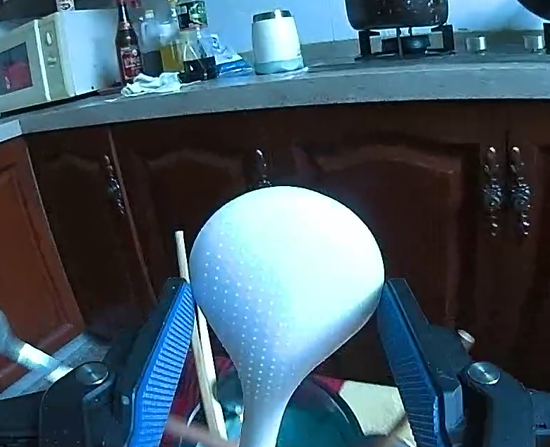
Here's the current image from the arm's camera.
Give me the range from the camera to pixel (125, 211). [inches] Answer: The depth is 39.3 inches.
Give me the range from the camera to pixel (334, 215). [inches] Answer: The depth is 4.8 inches.
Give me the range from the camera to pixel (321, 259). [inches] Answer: The depth is 4.6 inches.
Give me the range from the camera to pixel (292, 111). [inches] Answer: The depth is 28.0 inches.
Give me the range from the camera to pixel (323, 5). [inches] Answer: The depth is 44.7 inches.
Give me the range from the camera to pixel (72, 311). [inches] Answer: The depth is 51.9 inches.
